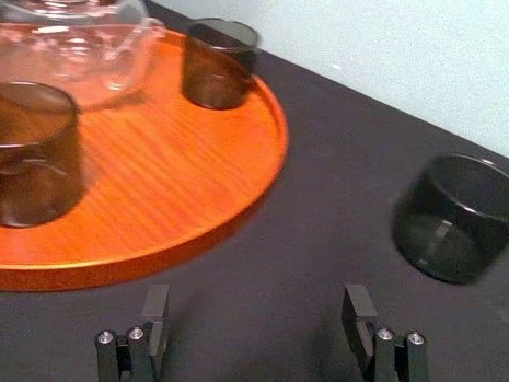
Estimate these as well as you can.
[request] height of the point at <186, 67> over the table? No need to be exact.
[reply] 0.03 metres
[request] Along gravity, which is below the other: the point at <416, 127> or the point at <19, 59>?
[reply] The point at <416, 127>
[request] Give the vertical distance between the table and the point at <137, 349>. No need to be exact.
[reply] 0.07 metres
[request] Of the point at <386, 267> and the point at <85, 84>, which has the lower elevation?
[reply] The point at <386, 267>
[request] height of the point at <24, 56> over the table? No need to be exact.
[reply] 0.05 metres
